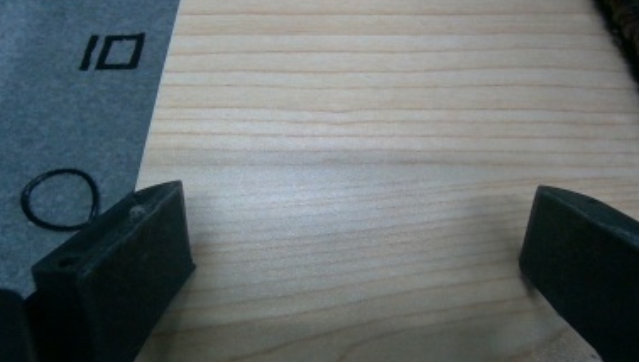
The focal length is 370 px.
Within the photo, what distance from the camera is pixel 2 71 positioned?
3.062 feet

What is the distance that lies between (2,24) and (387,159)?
1327 millimetres

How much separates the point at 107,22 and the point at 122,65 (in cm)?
17.2

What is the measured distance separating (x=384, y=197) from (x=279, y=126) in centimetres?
4.0

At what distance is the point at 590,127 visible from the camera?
11.7 cm

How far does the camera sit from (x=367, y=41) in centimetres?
13.4

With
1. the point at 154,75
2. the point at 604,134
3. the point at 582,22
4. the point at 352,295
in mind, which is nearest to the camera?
the point at 352,295

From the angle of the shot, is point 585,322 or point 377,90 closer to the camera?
point 585,322

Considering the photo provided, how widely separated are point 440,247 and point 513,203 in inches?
1.04

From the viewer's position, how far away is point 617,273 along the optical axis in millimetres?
63

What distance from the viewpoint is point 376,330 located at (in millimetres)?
90

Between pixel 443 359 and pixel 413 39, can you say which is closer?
pixel 443 359

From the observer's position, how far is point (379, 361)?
8.7cm

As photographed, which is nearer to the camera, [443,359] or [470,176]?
[443,359]

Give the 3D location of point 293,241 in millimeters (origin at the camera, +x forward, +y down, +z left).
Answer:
(100, 16, 7)

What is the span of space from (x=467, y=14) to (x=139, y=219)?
13.5 centimetres

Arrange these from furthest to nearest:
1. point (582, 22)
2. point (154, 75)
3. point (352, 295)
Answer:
point (154, 75), point (582, 22), point (352, 295)

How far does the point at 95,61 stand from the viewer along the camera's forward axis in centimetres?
95.2

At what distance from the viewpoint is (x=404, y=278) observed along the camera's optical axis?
9.6 centimetres

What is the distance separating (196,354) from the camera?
0.288 ft

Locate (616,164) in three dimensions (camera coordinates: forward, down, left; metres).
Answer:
(0.111, -0.005, -0.091)

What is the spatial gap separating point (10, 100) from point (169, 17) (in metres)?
0.442

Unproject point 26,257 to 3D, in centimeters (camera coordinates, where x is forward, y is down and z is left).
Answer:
(72.9, 15.4, 58.8)
